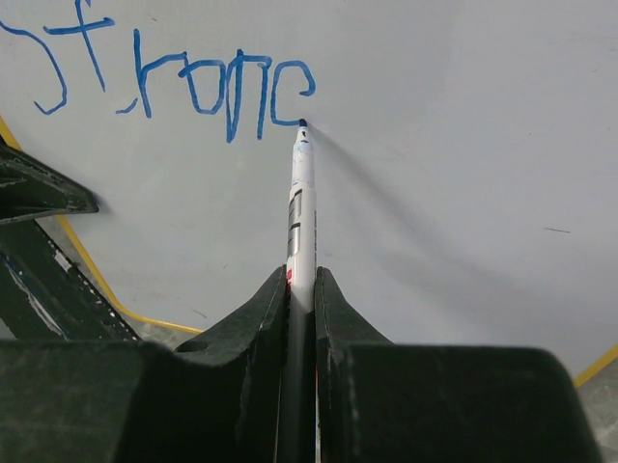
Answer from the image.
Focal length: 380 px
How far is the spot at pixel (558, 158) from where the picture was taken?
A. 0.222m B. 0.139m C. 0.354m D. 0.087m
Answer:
B
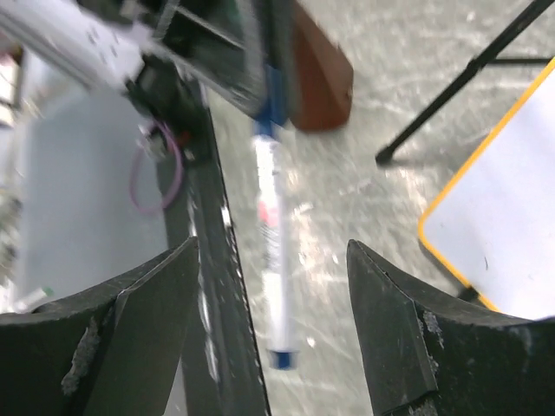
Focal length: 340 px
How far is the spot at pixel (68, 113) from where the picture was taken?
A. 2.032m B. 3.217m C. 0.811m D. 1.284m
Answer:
C
